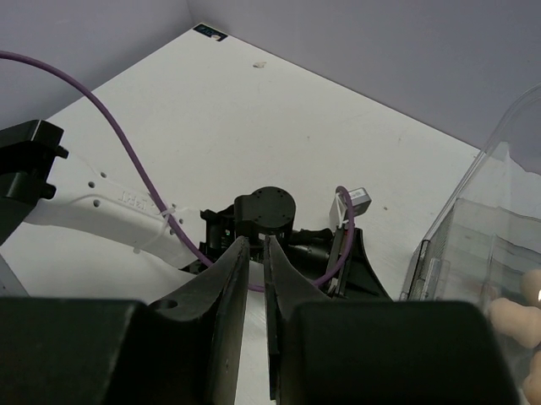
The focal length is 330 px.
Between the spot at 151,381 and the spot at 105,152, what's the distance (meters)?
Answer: approximately 0.719 m
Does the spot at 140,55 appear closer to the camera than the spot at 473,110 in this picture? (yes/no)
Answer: no
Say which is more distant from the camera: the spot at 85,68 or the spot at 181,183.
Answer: the spot at 85,68
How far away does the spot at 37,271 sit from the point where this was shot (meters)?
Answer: approximately 0.535 m
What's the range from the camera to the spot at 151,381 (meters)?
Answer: approximately 0.045 m
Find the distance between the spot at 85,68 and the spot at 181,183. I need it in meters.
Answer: approximately 0.438 m
